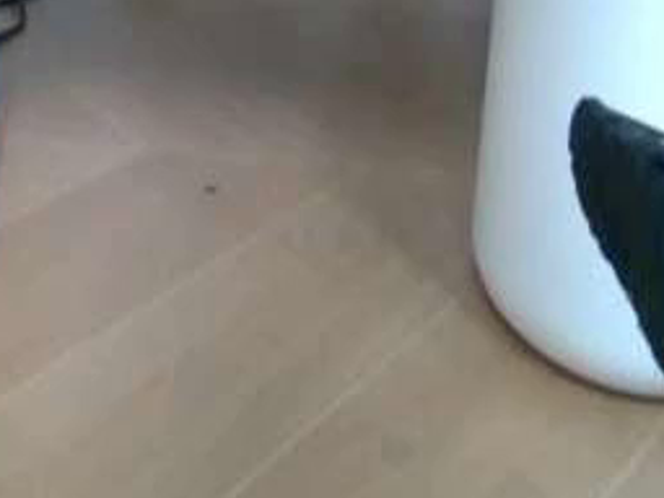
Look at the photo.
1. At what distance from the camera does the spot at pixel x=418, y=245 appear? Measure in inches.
27.6 inches
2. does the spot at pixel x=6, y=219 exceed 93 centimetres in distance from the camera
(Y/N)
N
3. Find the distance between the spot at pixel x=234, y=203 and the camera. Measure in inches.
28.0 inches
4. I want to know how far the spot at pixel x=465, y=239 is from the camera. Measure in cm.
71.6 centimetres
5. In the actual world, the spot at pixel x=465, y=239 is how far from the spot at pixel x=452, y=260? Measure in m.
0.030 metres
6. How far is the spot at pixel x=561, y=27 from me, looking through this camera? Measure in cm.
52.1 centimetres
